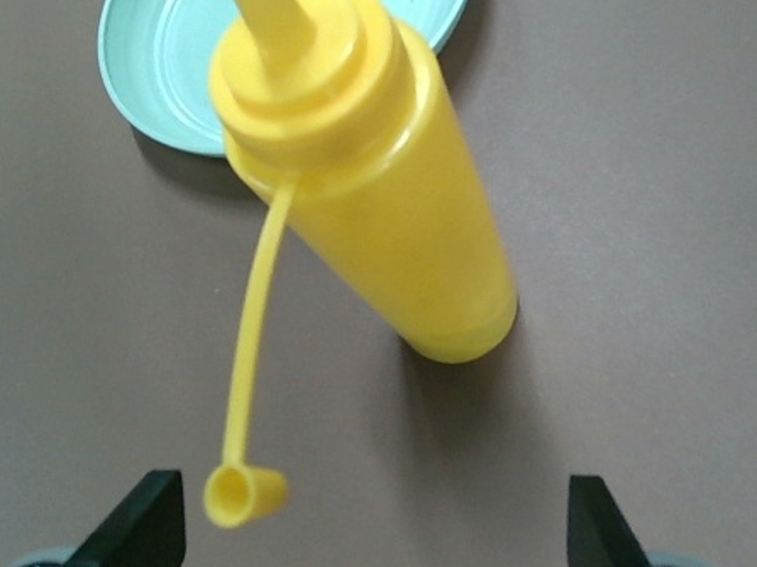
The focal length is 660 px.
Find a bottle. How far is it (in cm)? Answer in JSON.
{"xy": [329, 95], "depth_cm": 11.9}
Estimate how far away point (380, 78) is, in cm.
12.1
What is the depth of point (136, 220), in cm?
31.5
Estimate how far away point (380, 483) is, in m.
0.238
